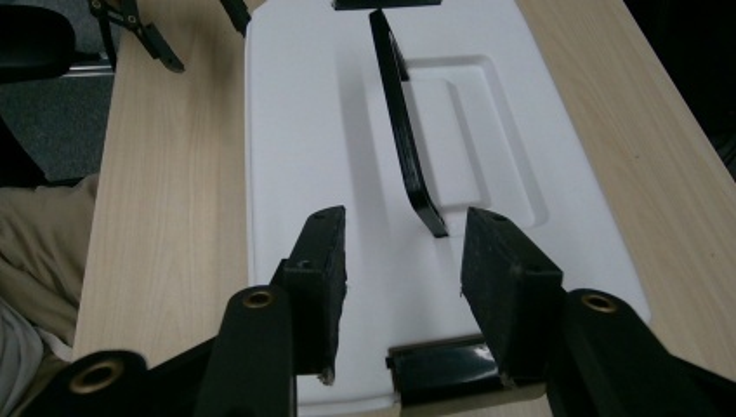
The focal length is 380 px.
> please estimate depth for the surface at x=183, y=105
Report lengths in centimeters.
Approximately 37.3 centimeters.
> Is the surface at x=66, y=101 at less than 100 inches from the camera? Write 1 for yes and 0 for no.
1
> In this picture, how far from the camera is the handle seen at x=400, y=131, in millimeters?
Approximately 150 millimeters.
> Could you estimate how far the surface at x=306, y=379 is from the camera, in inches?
Approximately 5.8 inches.
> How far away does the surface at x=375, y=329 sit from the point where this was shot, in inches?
Approximately 6.1 inches.
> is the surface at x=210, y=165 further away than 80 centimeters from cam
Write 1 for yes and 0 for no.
0
